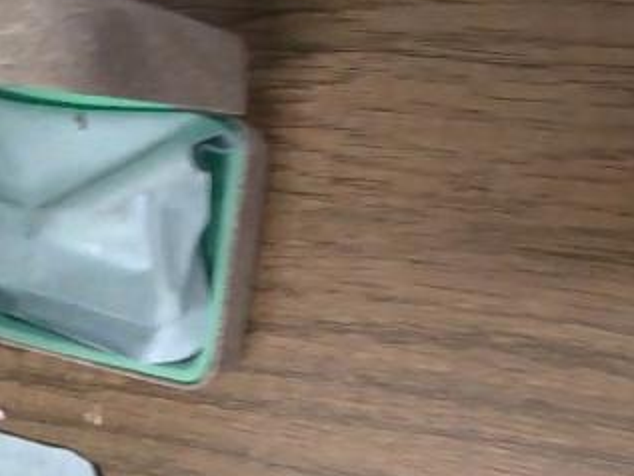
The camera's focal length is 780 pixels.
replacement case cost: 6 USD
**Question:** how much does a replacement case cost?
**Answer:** 6 USD

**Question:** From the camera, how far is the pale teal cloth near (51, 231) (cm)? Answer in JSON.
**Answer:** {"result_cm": 20.0}

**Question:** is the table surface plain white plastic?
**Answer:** No, it's brown wood grain.

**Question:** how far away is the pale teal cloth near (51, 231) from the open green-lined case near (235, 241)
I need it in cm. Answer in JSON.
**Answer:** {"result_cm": 4.9}

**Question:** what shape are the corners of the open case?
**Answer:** Rounded

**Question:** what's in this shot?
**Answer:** An open brownish case with a green lining and a pale folded cloth-like material inside, sitting on a brown wood-grain surface, with part of a pale object at the bottom left.

